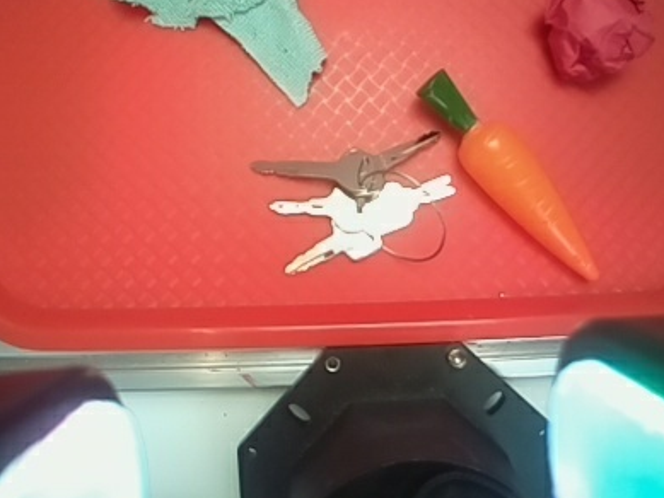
1. I want to know how far the spot at 306,326 is from the spot at 540,186. I need it in mm. No need to be exact. Leave out the unit.
128
2. In the actual world, the spot at 67,79 is how far from the spot at 564,248? I need it in mm. No need to be exact. Leave out the unit.
261
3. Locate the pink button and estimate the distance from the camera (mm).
no pink button in view
4. Where in the image do you see the carrot, and how far from the camera (in mm)?
518,178, 256 mm
